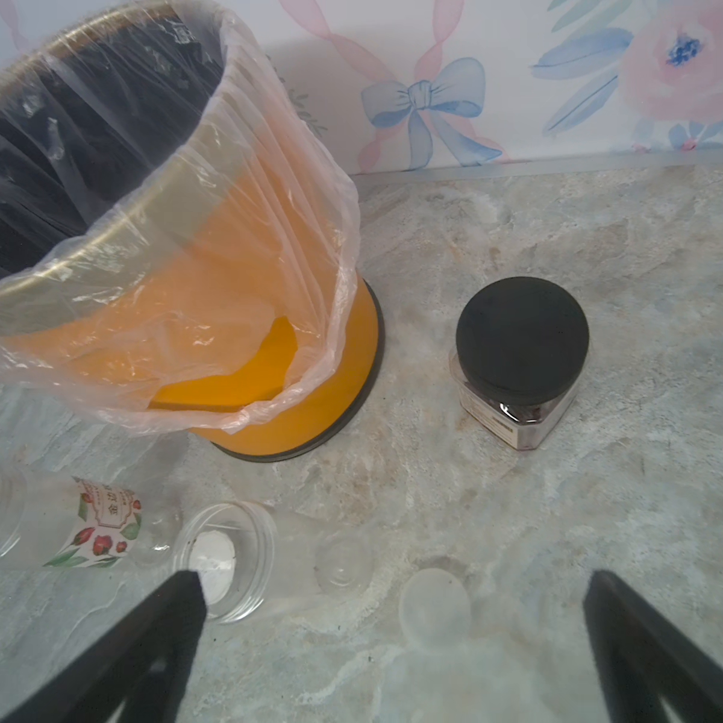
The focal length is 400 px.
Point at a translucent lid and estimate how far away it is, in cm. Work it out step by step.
Location: (434, 605)
Endpoints: (398, 607), (470, 607)
Size in the image = 470 - 398 = 72 px
True size ≈ 5.9 cm
Depth = focal length · true size / size in the image = 400 · 5.9 / 72 = 32.8 cm
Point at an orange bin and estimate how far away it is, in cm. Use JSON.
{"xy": [253, 299], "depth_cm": 24.2}
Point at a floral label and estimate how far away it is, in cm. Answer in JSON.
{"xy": [101, 532], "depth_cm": 33.4}
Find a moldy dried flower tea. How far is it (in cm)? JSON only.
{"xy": [528, 410], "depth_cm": 27.2}
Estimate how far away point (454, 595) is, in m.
0.332
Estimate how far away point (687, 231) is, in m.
0.416
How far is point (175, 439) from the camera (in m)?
0.458
